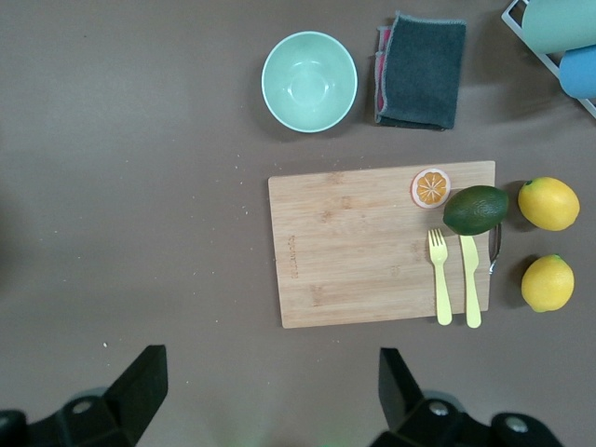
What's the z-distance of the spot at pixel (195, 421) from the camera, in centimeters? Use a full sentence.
The camera sees the spot at pixel (195, 421) at a depth of 62.2 centimeters.
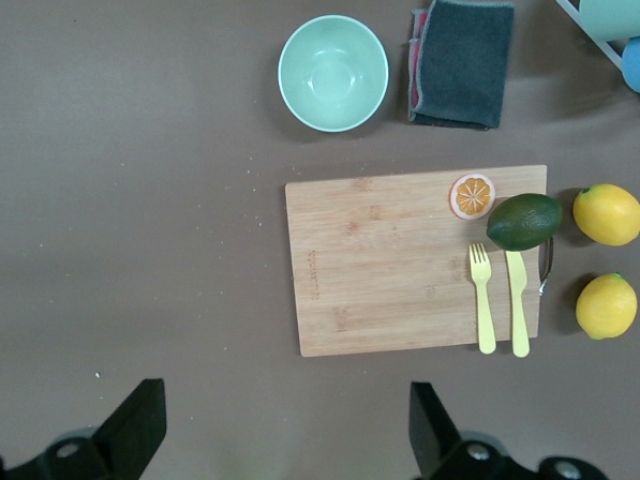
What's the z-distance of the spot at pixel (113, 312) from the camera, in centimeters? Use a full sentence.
The camera sees the spot at pixel (113, 312) at a depth of 56.6 centimeters.
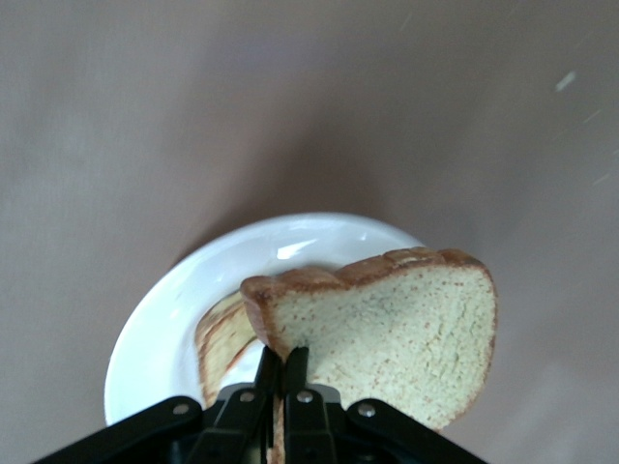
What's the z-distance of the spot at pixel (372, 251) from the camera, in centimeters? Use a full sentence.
The camera sees the spot at pixel (372, 251) at a depth of 21.8 centimeters.
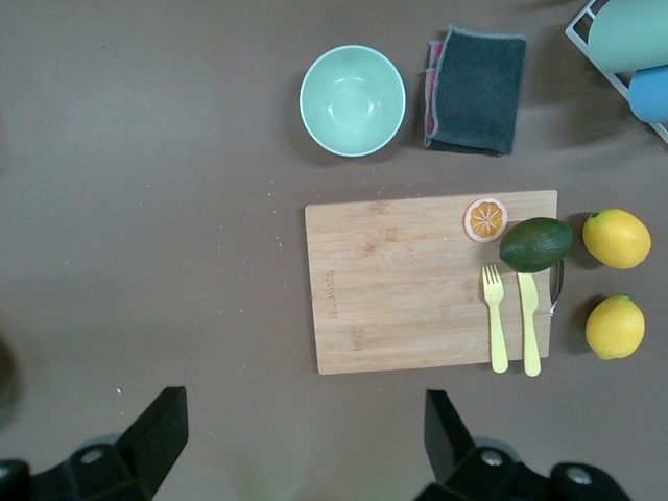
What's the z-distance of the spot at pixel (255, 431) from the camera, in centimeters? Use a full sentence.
The camera sees the spot at pixel (255, 431) at a depth of 60.3 centimeters.
